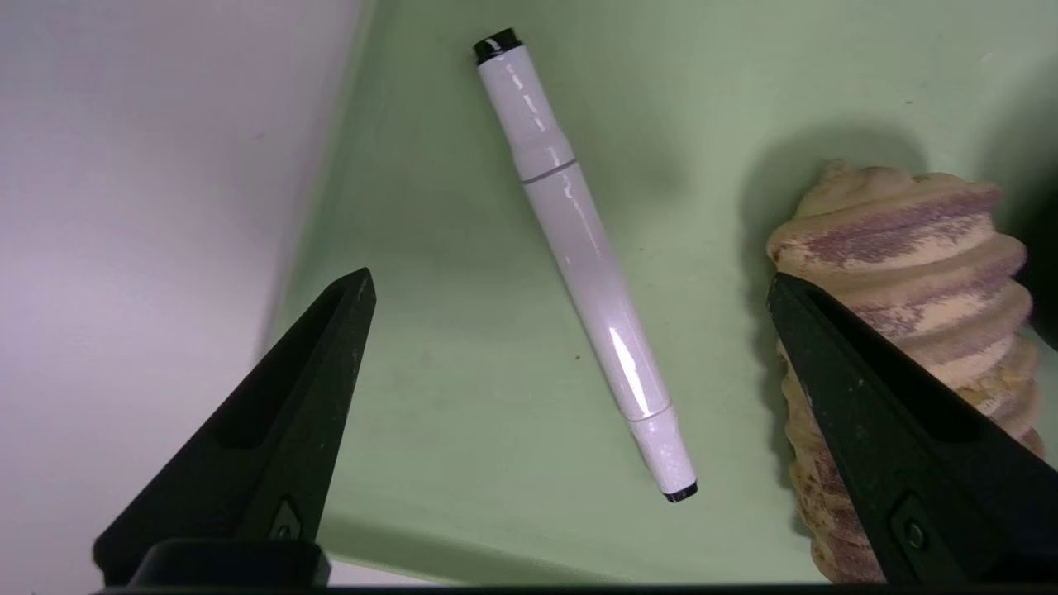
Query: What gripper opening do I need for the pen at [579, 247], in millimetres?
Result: 17 millimetres
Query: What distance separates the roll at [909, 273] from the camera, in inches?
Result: 5.2 inches
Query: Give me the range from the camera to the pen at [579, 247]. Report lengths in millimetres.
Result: 154 millimetres
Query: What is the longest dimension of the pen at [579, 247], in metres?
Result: 0.152 metres
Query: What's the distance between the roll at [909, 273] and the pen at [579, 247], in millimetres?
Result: 84 millimetres
